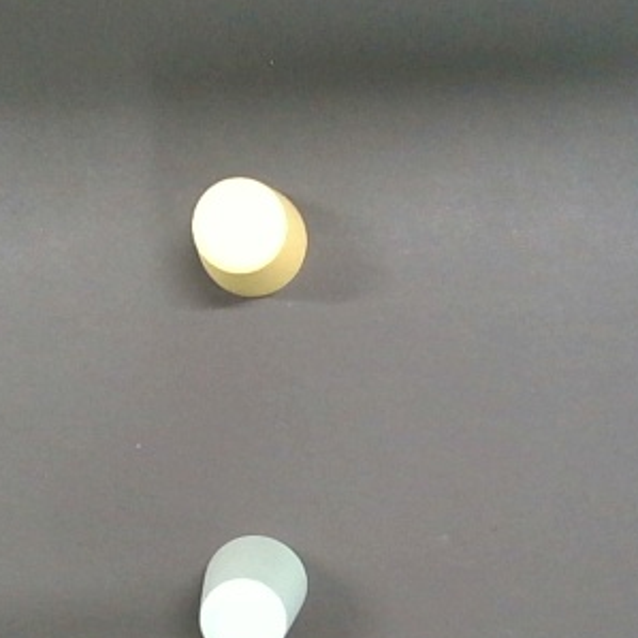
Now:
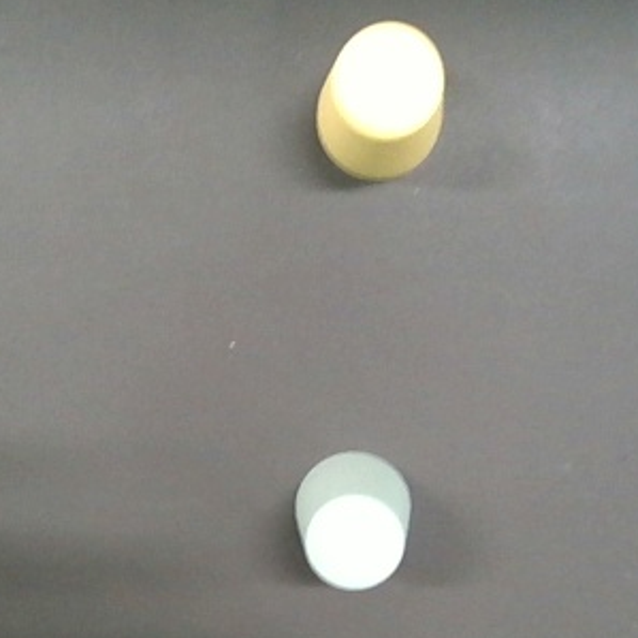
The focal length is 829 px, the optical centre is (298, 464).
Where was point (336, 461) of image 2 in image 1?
[237, 545]
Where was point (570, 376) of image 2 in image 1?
[439, 458]
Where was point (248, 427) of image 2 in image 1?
[157, 518]
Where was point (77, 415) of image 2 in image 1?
[6, 514]
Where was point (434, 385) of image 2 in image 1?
[318, 472]
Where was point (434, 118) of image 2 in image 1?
[286, 250]
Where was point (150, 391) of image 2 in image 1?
[68, 490]
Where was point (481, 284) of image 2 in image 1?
[352, 382]
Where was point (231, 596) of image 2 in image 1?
out of view
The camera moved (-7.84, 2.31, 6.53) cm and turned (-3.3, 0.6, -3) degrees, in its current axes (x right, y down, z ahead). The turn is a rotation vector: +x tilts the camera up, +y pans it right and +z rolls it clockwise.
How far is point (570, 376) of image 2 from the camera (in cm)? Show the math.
Match in image 1: (439, 458)
Lens distortion: small
Without the rotation = (439, 458) rotated by (3.3, -0.6, 3) degrees = (432, 417)
Disparity in x = 432 - 570 = -138 px
Pixels from centre = 432 - 298 = 134 px
Depth = (focal length · move right - pixels from centre · move ahead) / disparity = (829 · (-7.84) - 134 · 6.53) / (-138) = (-6499.36 - 875.02) / (-138) = -7374.38 / (-138) = 53.4 cm
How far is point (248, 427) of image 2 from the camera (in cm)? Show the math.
Match in image 1: (157, 518)
Lens distortion: small
Without the rotation = (157, 518) rotated by (3.3, -0.6, 3) degrees = (147, 463)
Disparity in x = 147 - 248 = -101 px
Pixels from centre = 147 - 298 = -151 px
Depth = (focal length · move right - pixels from centre · move ahead) / disparity = (829 · (-7.84) - (-151) · 6.53) / (-101) = (-6499.36 - (-986.03)) / (-101) = -5513.33 / (-101) = 54.6 cm
